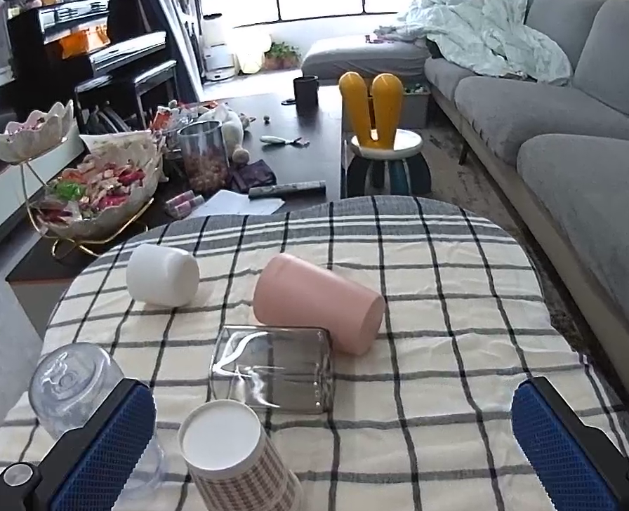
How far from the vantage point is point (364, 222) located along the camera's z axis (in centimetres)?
57.5

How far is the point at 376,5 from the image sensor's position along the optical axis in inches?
165.39

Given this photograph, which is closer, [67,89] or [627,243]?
[627,243]

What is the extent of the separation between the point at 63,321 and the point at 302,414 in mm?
333

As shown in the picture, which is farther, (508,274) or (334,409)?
(508,274)

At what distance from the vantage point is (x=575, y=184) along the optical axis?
0.820 meters

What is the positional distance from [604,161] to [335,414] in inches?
36.27

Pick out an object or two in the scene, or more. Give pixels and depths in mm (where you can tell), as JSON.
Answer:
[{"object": "smoky clear square tumbler", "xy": [272, 370]}, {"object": "pink plastic cup", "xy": [320, 303], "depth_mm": 371}, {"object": "white ceramic cup", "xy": [162, 273], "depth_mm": 445}]

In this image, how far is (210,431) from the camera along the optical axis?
0.234 metres

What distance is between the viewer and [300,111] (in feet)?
4.626

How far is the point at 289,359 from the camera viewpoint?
0.333 metres

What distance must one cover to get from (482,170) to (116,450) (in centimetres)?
193.2

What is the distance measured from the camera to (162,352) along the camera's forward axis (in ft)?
1.370

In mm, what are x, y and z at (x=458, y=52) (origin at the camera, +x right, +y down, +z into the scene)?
(705, -1011, 1902)

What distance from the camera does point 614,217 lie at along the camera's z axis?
679 millimetres

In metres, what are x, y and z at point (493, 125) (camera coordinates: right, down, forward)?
(0.561, -0.412, 1.243)

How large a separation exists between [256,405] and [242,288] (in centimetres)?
17.2

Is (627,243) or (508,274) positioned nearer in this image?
(508,274)
